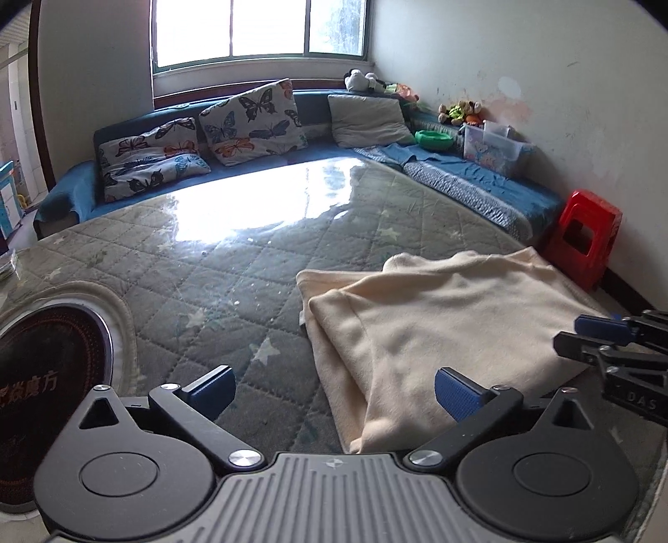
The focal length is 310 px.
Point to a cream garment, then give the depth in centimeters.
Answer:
(439, 318), 22.6 centimeters

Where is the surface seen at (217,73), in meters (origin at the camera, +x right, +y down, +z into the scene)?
(-0.961, -1.773, 1.914)

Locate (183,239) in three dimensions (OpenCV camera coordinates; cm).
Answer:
(-18.4, -6.5, 33.9)

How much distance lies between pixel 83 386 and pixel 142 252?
190mm

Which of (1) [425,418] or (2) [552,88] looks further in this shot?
(2) [552,88]

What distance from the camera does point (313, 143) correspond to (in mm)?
1896

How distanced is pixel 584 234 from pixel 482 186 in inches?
25.40

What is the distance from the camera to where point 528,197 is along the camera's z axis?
1.37m

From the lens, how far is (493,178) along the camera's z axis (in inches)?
60.40

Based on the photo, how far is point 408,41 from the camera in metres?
2.00

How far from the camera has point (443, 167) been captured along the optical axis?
1.59 m

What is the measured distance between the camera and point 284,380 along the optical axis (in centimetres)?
20.0

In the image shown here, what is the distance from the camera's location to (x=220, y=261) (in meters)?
0.30

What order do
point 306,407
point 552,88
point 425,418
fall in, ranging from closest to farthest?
point 425,418 < point 306,407 < point 552,88

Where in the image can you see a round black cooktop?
[50, 376]

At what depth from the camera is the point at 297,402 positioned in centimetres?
18.8

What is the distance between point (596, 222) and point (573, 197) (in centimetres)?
17.9

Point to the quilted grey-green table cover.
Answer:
(209, 272)

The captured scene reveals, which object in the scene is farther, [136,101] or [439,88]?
[439,88]

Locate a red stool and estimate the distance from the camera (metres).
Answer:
(585, 238), 1.257 metres

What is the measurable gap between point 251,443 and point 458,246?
0.999 ft

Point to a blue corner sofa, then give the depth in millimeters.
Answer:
(480, 188), 1403 millimeters
